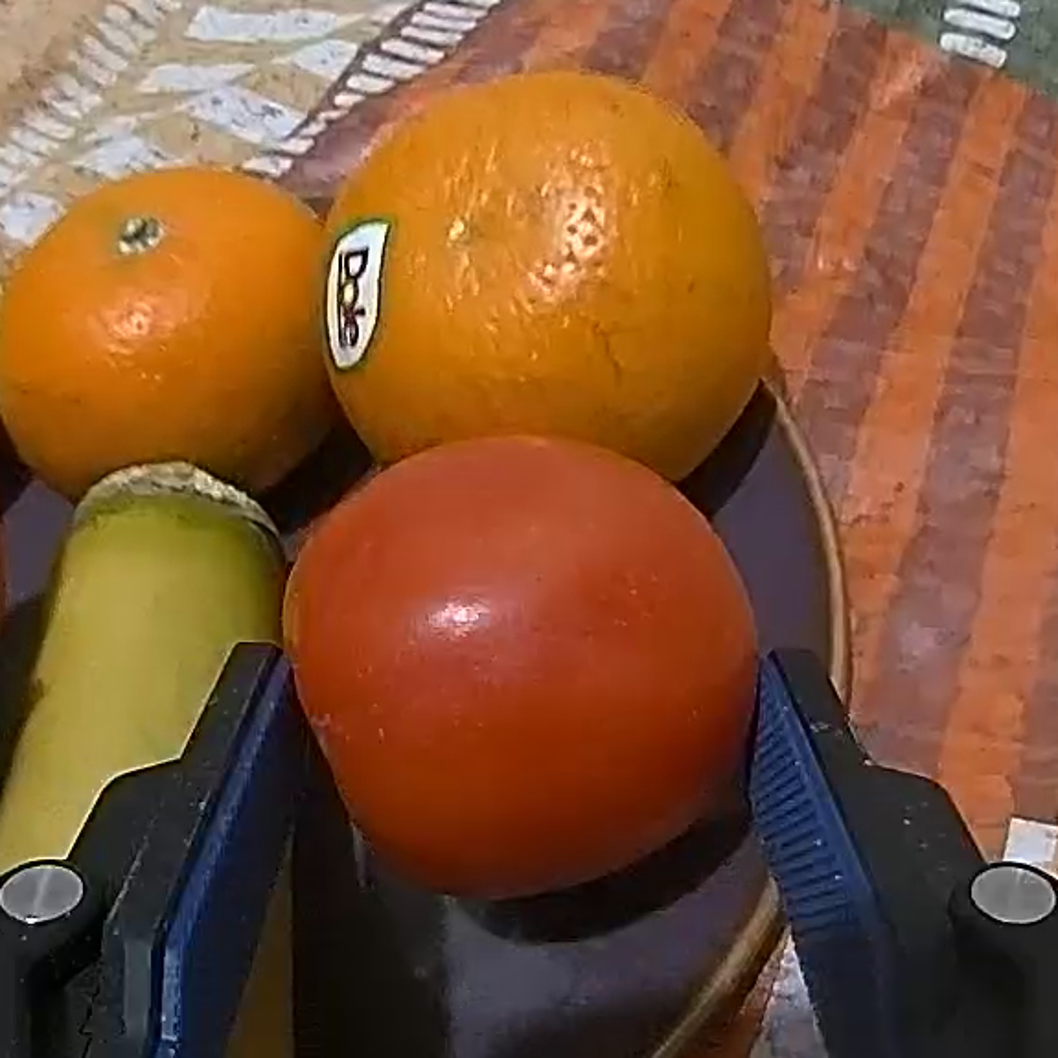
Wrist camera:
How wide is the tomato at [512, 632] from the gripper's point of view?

1.7 in

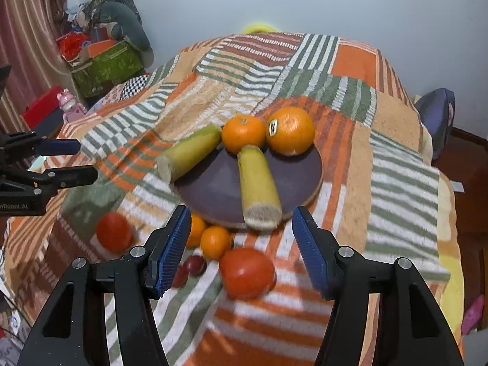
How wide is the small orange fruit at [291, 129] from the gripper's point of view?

2.5 in

